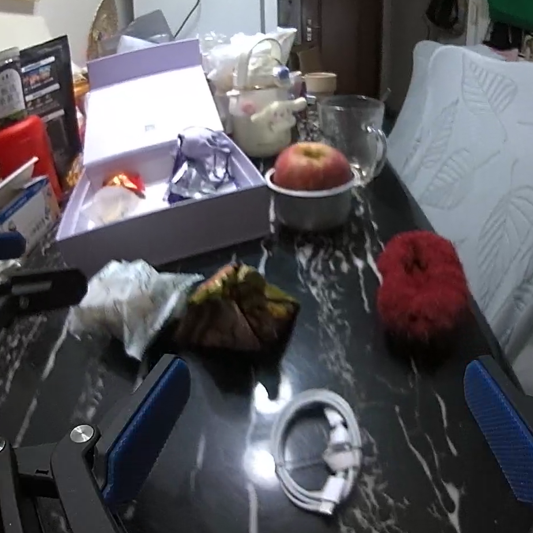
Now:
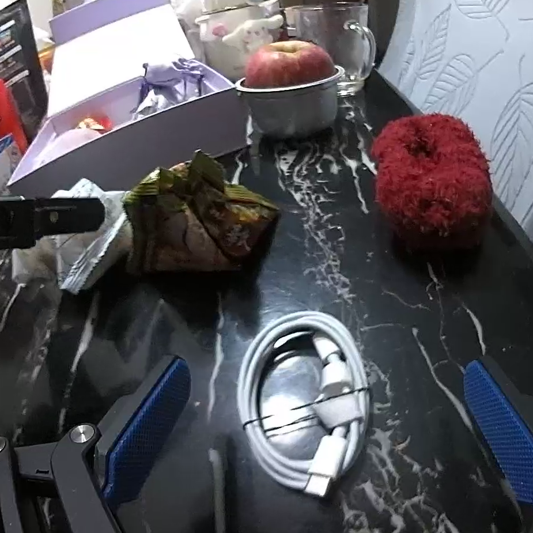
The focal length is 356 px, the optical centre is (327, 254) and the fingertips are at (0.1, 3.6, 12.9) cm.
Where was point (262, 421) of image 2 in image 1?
[287, 464]
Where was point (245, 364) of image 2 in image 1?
[275, 425]
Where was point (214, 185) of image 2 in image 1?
[259, 292]
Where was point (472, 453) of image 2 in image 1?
[429, 494]
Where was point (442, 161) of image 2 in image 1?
[430, 281]
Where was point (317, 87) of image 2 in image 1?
[335, 194]
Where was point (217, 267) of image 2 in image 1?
[252, 348]
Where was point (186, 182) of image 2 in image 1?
[239, 289]
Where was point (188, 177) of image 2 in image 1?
[241, 285]
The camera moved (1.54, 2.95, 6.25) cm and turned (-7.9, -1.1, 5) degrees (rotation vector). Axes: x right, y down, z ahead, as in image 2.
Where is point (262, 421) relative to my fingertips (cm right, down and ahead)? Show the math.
Same point in image 1: (287, 464)
Lens distortion: large, but it has little effect on this depth
Corrected for the turn = (287, 464) rotated by (7.9, 1.1, -5) degrees = (311, 404)
Parallax in x = 311 - 262 = 49 px
Pixels from centre = 311 - 327 = -16 px
Depth = (focal length · move right - pixels from centre · move ahead) / parallax = (356 · 1.54 - (-16) · 6.25) / 49 = (548.24 - (-100)) / 49 = 648.24 / 49 = 13.2 cm
Right of the camera ≈ -2.6 cm
Down from the camera ≈ 6.8 cm
Offset = (right, down, depth) - fingertips = (-2.6, 6.8, 13.2) - (0.1, 3.6, 12.9) = (-2.7, 3.2, 0.3) cm
Between the fingers? no
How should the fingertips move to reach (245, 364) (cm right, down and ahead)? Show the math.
Same point in image 1: (275, 425)
Lens distortion: large, but it has little effect on this depth
Corrected for the turn = (275, 425) rotated by (7.9, 1.1, -5) degrees = (297, 371)
Parallax in x = 297 - 245 = 52 px
Pixels from centre = 297 - 327 = -30 px
Depth = (focal length · move right - pixels from centre · move ahead) / parallax = (356 · 1.54 - (-30) · 6.25) / 52 = (548.24 - (-187.5)) / 52 = 735.74 / 52 = 14.1 cm
Right of the camera ≈ -3.5 cm
Down from the camera ≈ 4.6 cm
Offset = (right, down, depth) - fingertips = (-3.5, 4.6, 14.1) - (0.1, 3.6, 12.9) = (-3.6, 1.0, 1.2) cm
Between the fingers? maybe
